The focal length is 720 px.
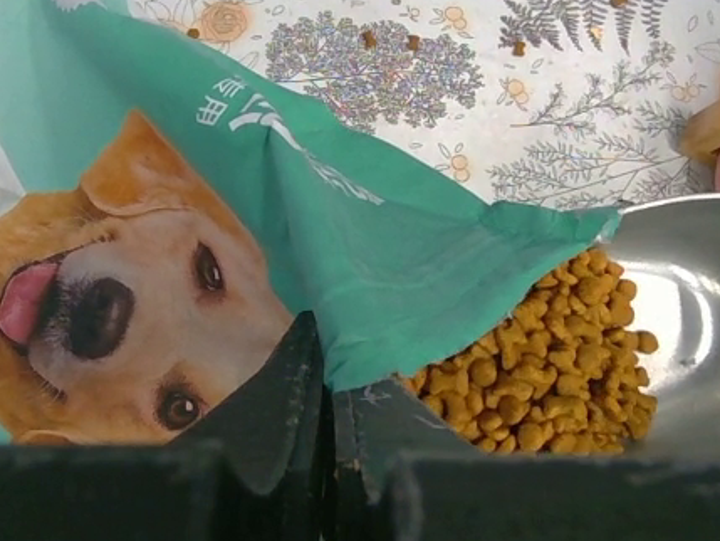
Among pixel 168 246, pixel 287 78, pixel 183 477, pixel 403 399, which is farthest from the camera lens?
pixel 287 78

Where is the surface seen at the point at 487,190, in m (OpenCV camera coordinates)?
(0.076, -0.048, 0.431)

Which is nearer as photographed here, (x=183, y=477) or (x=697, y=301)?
(x=183, y=477)

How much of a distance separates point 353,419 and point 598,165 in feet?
1.270

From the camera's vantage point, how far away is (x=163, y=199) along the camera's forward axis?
195 mm

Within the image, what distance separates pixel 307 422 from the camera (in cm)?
9.0

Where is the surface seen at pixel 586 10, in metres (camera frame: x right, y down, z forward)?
(0.144, -0.165, 0.454)

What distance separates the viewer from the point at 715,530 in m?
0.032

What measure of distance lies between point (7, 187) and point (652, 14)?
1.338 feet

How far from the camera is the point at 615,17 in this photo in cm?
45.6

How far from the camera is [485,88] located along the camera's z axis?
43.9 cm

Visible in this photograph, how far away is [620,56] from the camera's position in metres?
0.452

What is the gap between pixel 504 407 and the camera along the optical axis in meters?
0.193

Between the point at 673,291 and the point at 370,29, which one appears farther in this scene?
the point at 370,29

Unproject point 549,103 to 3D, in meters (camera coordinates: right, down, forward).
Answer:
(0.116, -0.103, 0.443)

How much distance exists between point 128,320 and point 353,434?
0.431 ft

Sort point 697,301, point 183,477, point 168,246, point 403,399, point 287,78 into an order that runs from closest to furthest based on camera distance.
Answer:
1. point 183,477
2. point 403,399
3. point 168,246
4. point 697,301
5. point 287,78

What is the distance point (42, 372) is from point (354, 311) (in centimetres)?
12.5

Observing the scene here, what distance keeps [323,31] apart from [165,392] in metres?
0.298

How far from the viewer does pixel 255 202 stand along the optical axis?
0.171 m

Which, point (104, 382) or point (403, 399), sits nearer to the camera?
point (403, 399)

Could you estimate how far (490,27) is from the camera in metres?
0.445
